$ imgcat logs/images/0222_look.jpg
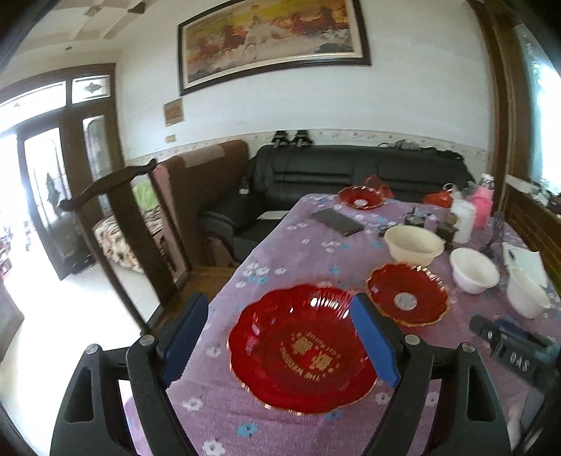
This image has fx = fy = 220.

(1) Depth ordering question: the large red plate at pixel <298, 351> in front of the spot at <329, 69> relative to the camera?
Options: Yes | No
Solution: Yes
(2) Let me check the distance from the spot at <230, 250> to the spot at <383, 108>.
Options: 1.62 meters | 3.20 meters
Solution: 1.62 meters
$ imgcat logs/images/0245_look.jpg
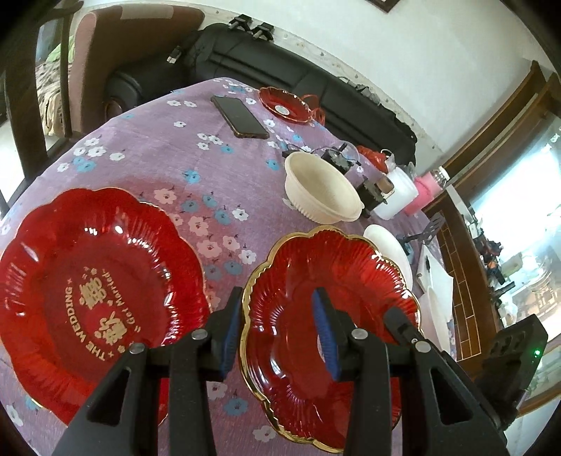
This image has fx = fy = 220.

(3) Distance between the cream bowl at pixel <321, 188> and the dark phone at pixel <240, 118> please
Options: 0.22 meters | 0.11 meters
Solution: 0.22 meters
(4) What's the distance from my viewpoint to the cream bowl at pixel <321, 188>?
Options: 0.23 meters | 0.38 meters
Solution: 0.38 meters
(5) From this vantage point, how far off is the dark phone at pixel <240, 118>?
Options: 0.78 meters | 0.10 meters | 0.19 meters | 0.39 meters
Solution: 0.39 meters
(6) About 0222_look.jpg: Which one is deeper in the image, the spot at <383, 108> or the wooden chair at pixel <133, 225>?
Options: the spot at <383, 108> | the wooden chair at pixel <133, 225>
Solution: the spot at <383, 108>
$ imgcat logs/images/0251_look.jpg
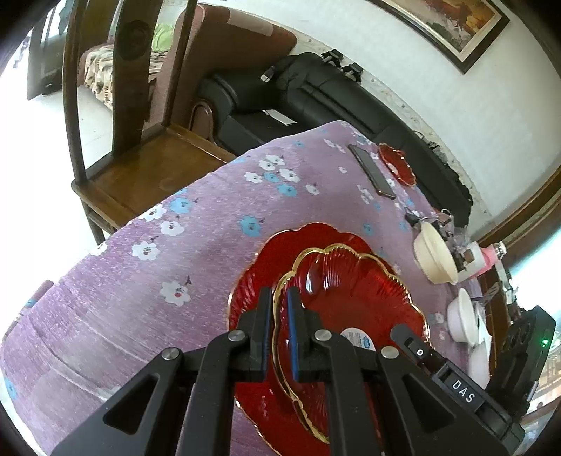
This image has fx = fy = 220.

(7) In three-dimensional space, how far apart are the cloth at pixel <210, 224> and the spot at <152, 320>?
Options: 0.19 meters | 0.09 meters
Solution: 0.09 meters
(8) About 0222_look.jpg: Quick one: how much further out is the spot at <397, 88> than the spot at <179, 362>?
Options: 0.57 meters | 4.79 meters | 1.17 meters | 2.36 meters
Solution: 1.17 meters
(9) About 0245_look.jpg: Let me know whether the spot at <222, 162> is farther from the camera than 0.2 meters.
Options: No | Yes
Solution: Yes
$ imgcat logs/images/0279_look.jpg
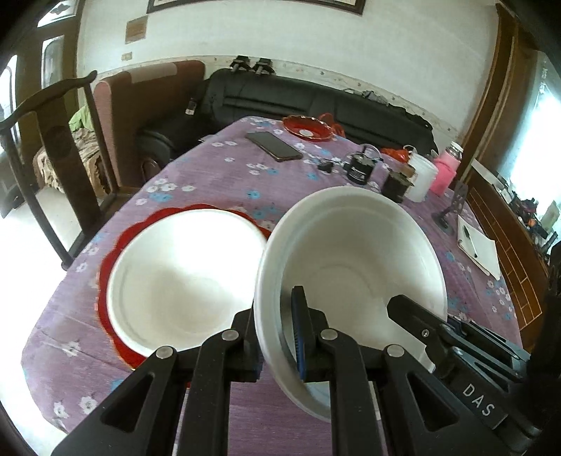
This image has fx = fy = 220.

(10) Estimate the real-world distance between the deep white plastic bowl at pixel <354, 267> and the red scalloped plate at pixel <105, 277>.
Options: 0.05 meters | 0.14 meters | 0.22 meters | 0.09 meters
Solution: 0.22 meters
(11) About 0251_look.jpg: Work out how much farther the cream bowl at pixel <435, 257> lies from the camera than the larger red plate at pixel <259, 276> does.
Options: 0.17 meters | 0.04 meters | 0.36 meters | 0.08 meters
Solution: 0.17 meters
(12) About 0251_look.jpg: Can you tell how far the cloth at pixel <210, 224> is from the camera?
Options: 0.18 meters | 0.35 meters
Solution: 0.18 meters
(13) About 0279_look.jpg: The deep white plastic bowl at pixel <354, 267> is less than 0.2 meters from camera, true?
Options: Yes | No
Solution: Yes
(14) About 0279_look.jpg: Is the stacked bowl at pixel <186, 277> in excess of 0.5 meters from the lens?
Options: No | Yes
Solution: No
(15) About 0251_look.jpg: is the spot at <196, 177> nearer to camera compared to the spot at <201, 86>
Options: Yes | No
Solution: Yes
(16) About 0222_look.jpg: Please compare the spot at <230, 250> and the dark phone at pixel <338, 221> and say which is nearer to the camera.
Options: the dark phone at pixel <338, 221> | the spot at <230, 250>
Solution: the dark phone at pixel <338, 221>
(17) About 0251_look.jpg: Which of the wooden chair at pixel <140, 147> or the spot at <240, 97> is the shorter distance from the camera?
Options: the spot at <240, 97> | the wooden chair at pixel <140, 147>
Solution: the wooden chair at pixel <140, 147>
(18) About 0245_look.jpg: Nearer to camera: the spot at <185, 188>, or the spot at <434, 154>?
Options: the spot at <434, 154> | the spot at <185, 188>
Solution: the spot at <185, 188>
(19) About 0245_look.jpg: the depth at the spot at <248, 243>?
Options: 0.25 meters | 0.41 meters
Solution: 0.25 meters
